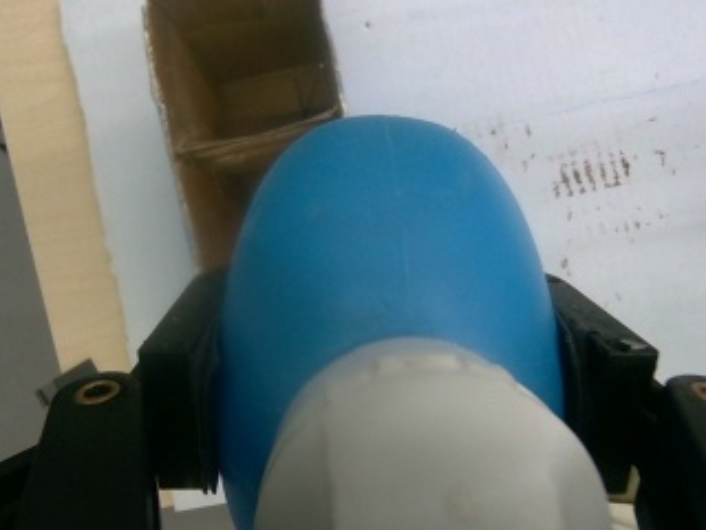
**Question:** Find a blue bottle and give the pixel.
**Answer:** (x=389, y=266)

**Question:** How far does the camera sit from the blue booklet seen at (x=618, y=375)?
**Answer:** Not visible

